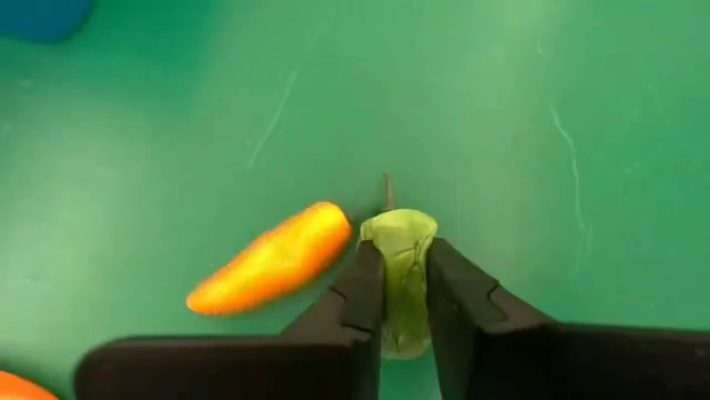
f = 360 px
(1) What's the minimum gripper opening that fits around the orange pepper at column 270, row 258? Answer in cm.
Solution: 2.0 centimetres
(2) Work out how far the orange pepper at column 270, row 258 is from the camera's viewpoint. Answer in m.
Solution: 0.106 metres
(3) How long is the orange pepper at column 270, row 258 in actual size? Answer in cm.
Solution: 5.3 centimetres
